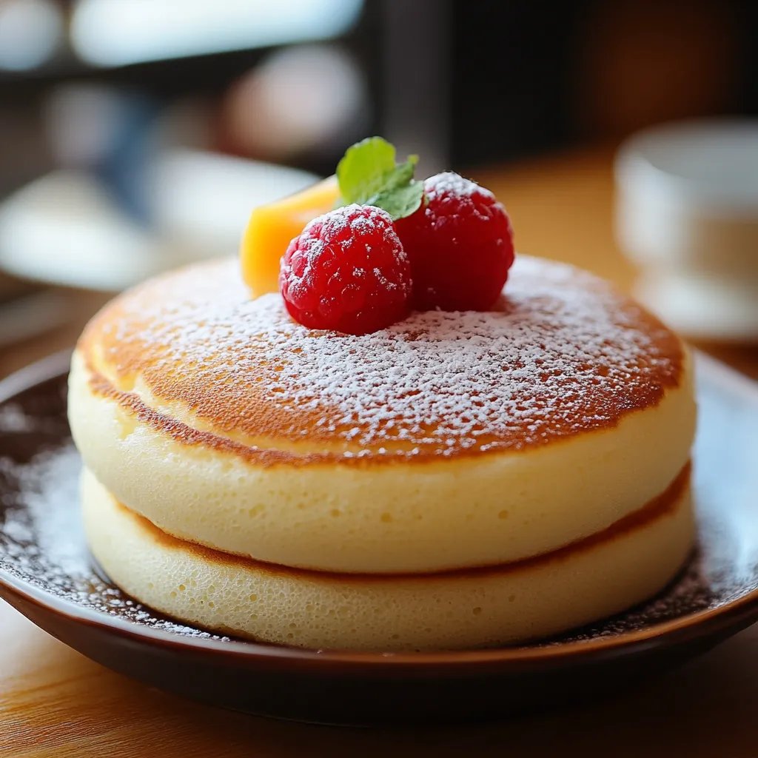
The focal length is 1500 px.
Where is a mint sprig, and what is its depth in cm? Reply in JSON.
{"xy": [379, 178], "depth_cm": 27.3}
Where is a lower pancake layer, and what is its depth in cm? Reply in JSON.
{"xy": [391, 597], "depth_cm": 23.7}
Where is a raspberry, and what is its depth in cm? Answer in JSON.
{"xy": [457, 246], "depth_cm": 26.4}
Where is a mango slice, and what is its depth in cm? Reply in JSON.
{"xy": [280, 232], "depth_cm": 27.4}
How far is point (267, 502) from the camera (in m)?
0.234
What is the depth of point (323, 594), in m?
0.238
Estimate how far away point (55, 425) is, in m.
0.314
